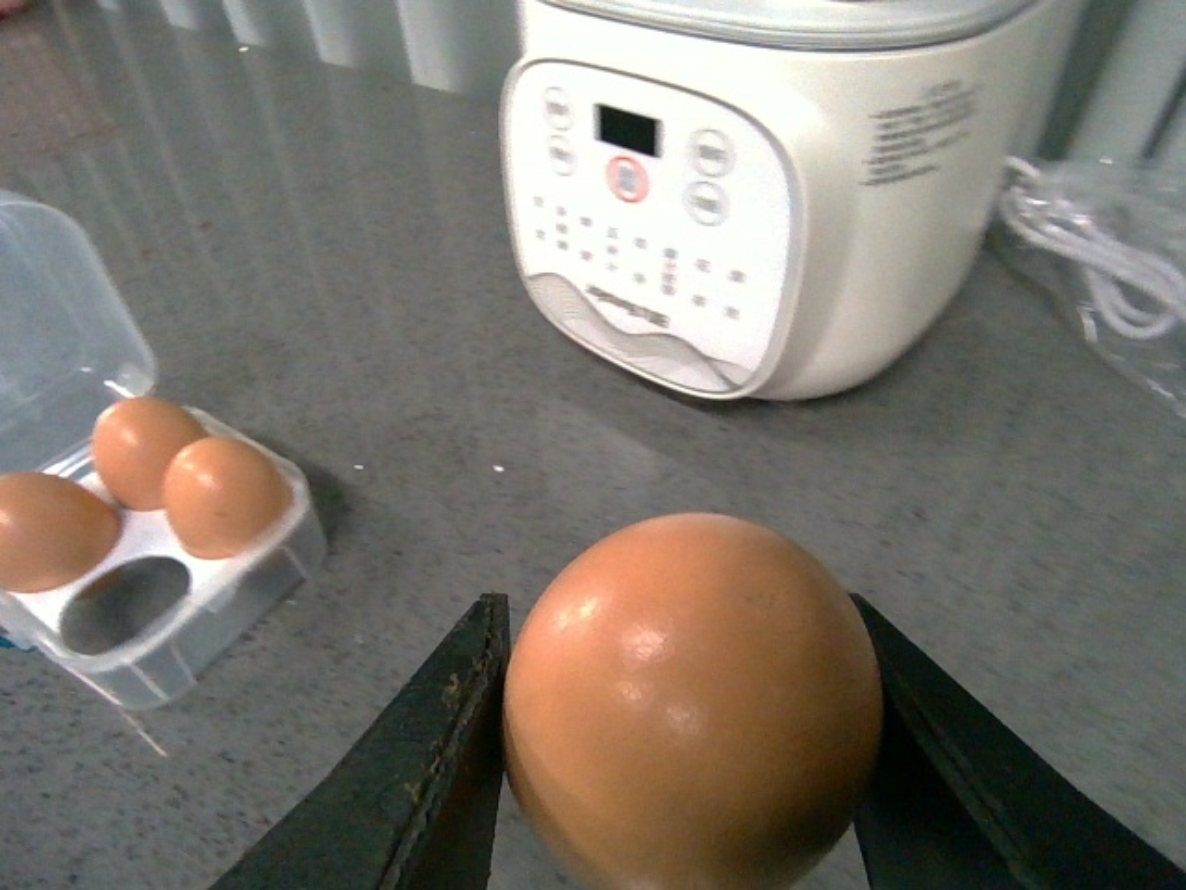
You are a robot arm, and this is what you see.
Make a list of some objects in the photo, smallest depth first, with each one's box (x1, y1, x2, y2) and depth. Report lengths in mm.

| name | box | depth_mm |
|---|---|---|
| white rice cooker | [502, 0, 1067, 399] | 268 |
| clear plastic bag | [999, 159, 1186, 419] | 396 |
| white power cord | [999, 158, 1186, 341] | 417 |

